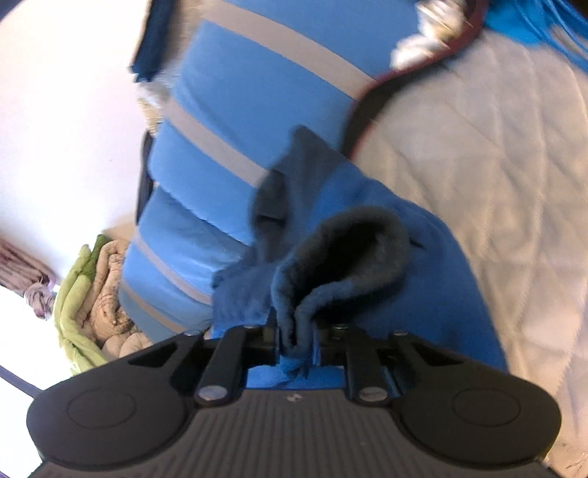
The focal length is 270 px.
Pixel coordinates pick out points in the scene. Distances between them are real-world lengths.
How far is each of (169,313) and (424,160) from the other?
2.522 ft

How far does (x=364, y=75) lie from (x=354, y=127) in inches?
2.98

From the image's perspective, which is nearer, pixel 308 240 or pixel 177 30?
pixel 308 240

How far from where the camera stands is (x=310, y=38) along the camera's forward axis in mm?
285

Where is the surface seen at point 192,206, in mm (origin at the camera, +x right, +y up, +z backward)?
(-212, 91, -545)

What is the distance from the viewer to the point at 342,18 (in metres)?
0.26

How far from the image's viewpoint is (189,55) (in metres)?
0.36

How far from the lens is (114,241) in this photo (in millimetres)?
1076

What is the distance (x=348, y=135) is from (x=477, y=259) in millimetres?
253

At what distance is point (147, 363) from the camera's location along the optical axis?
0.225ft

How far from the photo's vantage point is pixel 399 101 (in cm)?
28.8

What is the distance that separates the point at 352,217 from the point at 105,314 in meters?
1.05

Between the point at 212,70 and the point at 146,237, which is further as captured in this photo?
the point at 146,237

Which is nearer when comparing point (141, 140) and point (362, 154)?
point (362, 154)

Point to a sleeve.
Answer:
(342, 253)

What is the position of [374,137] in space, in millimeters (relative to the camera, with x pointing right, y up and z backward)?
(101, 141, -312)

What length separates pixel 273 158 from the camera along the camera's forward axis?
0.41 m

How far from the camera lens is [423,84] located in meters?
0.26
